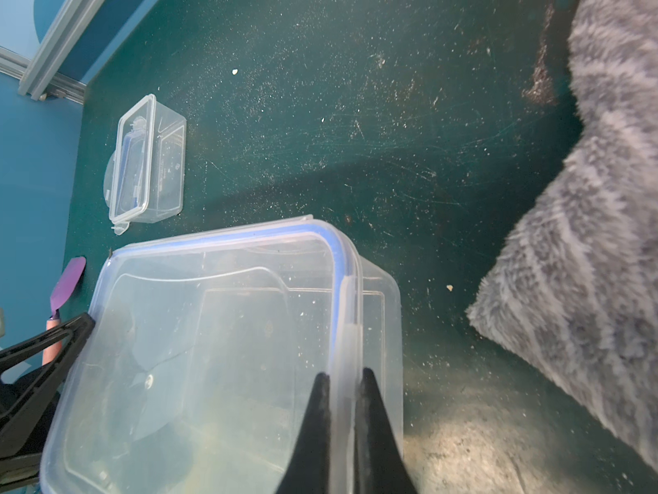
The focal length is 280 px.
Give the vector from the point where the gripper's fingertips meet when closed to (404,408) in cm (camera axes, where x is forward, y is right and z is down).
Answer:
(7.6, 4.0, 4.5)

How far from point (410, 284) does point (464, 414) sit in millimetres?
71

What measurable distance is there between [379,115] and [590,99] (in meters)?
0.122

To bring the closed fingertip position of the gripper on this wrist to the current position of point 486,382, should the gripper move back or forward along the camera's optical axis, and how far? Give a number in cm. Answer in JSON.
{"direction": "forward", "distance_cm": 5.3}

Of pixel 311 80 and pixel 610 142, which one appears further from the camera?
pixel 311 80

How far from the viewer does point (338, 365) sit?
0.090 m

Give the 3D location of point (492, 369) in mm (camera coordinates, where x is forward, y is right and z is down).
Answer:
(149, 87, 61)

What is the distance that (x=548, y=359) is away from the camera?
0.378 ft

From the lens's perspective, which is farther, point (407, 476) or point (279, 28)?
point (279, 28)

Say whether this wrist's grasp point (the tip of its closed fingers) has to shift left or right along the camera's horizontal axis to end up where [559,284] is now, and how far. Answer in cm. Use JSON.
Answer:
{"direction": "right", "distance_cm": 7.9}

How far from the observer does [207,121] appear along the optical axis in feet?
1.069

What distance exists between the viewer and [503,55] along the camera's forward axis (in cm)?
15.7

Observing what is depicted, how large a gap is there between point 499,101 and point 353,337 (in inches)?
6.09

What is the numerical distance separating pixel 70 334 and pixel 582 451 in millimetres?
308

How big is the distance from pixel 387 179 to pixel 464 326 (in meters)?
0.099

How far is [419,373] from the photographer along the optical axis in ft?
0.557

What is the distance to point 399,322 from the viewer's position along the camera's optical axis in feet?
0.579

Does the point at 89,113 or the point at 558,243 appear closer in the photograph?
the point at 558,243

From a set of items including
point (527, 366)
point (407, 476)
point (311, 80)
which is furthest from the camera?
point (311, 80)

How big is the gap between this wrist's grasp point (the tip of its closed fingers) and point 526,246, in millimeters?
85

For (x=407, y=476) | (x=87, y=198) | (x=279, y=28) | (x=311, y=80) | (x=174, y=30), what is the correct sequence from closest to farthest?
(x=407, y=476), (x=311, y=80), (x=279, y=28), (x=174, y=30), (x=87, y=198)

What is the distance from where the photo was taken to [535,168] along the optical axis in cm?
14.5

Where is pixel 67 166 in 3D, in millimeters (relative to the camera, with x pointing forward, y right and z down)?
(603, -572, -165)

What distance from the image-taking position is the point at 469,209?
161 millimetres

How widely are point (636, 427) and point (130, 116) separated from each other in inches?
19.17

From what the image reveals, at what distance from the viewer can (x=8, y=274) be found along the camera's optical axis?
52.1cm

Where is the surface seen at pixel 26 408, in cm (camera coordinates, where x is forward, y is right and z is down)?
(18.3, -19.2, 9.5)
